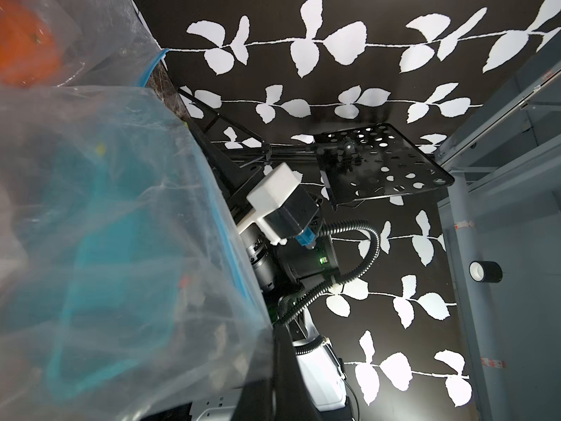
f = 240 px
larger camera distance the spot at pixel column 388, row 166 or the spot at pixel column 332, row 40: The spot at pixel column 388, row 166.
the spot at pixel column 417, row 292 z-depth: 34.4 inches.
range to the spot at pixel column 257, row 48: 22.8 inches.
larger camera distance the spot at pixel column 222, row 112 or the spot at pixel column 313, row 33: The spot at pixel column 222, row 112.
